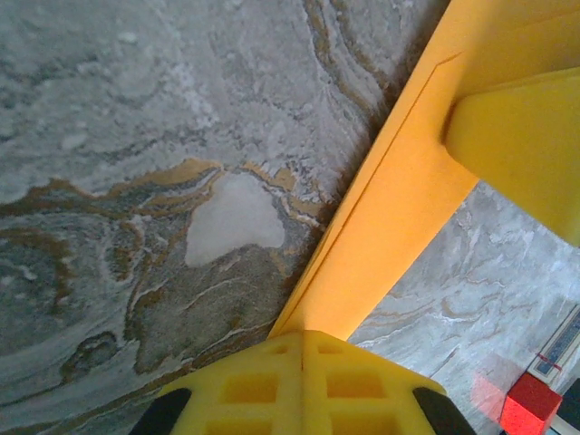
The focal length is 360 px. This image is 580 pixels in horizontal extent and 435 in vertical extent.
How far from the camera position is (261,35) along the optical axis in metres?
0.056

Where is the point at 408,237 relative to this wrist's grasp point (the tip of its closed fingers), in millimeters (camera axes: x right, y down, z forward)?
(31, -29, 9)

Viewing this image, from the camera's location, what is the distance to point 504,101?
79 millimetres

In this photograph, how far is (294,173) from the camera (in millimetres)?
71

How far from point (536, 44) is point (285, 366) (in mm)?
110

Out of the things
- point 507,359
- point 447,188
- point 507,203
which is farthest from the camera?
point 507,359

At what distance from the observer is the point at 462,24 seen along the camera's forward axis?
8.0 cm

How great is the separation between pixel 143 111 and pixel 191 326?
0.042 m

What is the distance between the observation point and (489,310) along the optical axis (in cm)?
18.1

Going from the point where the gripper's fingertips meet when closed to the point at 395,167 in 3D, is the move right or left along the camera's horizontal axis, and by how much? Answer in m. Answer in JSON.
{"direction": "right", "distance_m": 0.023}

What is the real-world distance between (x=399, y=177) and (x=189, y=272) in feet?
0.179

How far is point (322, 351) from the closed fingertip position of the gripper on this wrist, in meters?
0.016

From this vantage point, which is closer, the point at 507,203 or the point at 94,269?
the point at 94,269

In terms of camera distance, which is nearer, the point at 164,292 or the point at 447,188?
the point at 164,292

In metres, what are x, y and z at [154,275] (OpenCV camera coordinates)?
(-0.024, 0.010, 0.062)

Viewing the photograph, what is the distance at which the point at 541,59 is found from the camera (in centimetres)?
10.5

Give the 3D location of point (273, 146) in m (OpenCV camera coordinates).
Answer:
(-0.004, -0.013, 0.066)

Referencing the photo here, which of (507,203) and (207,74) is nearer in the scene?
(207,74)

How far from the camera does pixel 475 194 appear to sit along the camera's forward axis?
4.80 inches

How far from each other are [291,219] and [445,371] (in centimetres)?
14.8

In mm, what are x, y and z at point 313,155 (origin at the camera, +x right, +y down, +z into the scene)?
(4, -13, 72)

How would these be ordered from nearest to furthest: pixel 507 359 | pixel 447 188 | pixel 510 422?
pixel 447 188, pixel 507 359, pixel 510 422

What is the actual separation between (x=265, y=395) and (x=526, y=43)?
0.370ft

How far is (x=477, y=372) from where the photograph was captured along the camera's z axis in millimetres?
214

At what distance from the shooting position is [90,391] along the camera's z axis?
0.063 meters

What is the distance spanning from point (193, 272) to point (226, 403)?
23mm

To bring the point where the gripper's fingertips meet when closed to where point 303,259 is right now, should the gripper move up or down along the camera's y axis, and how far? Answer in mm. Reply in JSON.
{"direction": "up", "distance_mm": 25}
